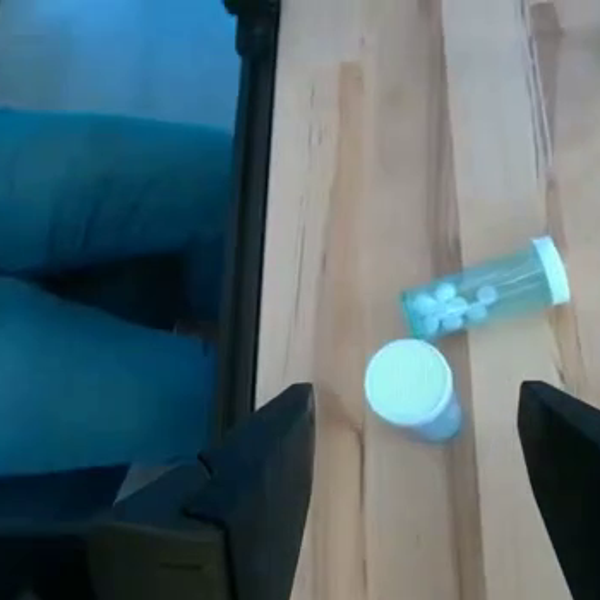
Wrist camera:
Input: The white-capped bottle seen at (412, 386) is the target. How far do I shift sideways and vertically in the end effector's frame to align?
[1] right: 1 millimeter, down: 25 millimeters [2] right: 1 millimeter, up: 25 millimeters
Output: 1
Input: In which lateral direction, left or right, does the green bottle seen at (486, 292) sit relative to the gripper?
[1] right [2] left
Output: 1
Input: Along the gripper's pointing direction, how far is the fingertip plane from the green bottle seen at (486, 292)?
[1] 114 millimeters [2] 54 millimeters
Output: 1
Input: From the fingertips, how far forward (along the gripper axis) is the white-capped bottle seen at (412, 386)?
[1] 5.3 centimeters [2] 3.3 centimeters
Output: 1
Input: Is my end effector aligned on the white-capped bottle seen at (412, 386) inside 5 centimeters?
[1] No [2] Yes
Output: 2
